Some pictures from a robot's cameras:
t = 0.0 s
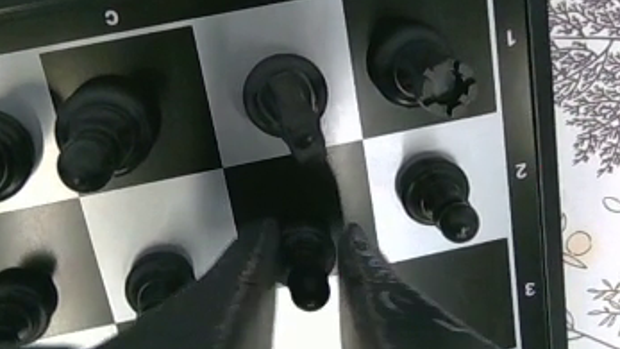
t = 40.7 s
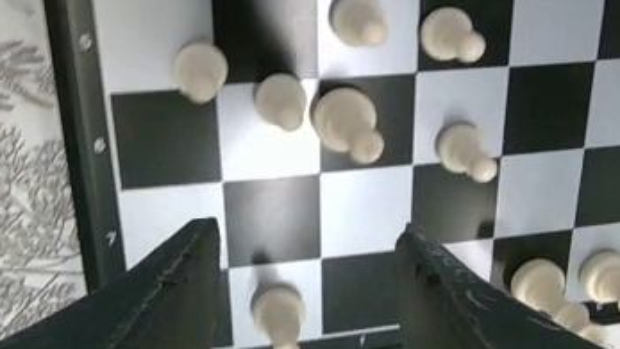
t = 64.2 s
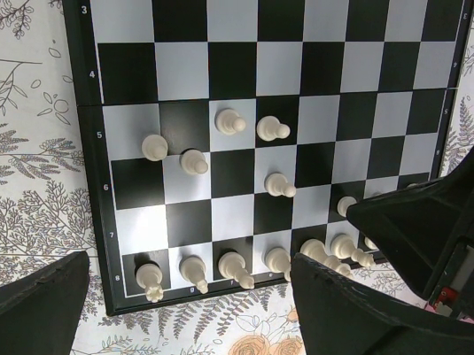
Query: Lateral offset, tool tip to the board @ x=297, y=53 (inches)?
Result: 2.7 inches to the right
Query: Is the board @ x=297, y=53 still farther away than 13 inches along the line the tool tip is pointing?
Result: no
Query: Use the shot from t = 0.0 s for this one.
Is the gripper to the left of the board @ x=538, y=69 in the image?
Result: yes
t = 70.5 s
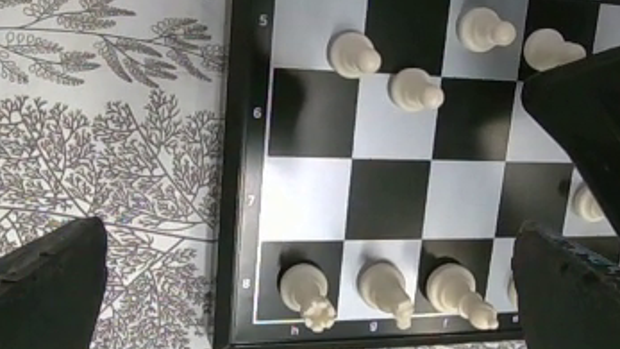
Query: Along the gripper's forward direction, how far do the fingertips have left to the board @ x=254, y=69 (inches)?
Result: 3.7 inches
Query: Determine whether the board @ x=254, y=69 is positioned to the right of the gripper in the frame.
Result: no
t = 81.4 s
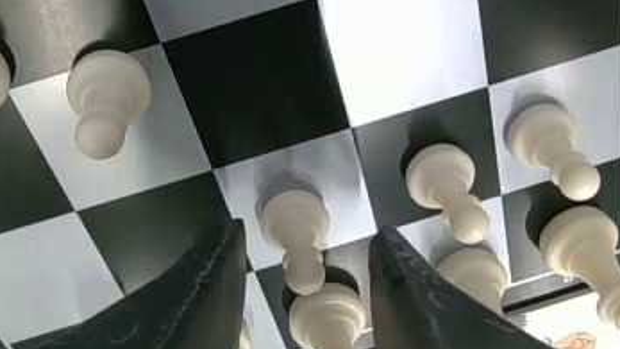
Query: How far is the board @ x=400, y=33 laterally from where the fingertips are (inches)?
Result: 0.8 inches to the right
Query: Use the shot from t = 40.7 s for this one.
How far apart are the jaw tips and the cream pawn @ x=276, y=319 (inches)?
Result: 3.6 inches
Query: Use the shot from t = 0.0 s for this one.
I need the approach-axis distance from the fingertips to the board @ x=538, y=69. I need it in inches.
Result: 1.3 inches
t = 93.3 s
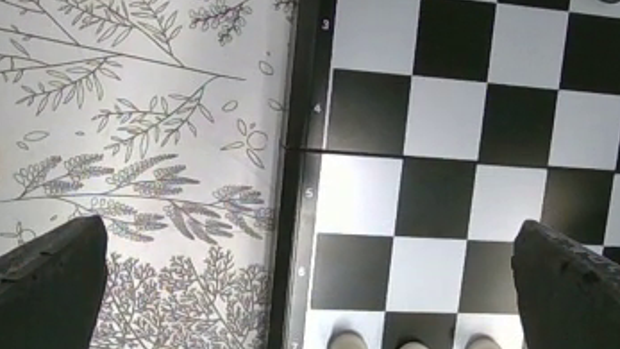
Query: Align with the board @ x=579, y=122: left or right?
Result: right
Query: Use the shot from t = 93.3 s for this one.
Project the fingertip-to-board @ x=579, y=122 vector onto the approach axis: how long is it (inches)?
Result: 4.5 inches
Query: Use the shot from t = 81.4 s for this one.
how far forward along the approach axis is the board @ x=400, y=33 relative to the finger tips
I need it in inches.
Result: 1.1 inches
